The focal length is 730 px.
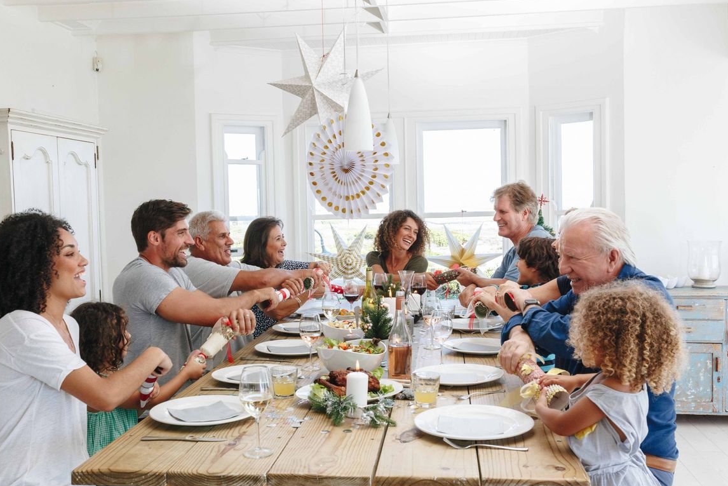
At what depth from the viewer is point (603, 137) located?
5.52 m

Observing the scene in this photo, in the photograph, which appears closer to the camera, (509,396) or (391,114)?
(509,396)

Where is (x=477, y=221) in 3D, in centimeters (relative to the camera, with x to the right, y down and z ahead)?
(99, -19, 636)

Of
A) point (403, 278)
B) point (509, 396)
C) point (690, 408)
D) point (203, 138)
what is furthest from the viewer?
point (203, 138)

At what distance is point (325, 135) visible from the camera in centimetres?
545

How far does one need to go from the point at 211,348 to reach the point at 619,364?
122 cm

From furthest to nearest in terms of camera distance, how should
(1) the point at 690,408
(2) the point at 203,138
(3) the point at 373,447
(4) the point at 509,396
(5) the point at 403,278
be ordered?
(2) the point at 203,138 > (1) the point at 690,408 > (5) the point at 403,278 > (4) the point at 509,396 > (3) the point at 373,447

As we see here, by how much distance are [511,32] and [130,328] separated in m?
4.20

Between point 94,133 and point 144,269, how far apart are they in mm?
2055

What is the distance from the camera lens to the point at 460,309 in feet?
12.9

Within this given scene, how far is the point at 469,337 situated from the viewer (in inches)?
123

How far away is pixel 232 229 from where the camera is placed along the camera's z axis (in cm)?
614

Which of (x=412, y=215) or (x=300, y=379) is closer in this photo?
(x=300, y=379)

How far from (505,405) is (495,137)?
4591 millimetres

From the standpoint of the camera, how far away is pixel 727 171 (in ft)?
17.1

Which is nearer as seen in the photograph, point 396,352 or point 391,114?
point 396,352

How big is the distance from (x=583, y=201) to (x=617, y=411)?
175 inches

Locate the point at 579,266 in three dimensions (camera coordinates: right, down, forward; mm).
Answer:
(669, 73, 2262)

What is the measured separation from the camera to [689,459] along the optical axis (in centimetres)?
403

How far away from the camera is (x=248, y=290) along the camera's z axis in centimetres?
360

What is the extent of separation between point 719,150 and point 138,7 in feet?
13.8

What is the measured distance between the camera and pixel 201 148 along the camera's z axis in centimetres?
581

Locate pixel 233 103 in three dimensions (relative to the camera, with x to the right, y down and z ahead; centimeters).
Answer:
(-108, -115, 598)
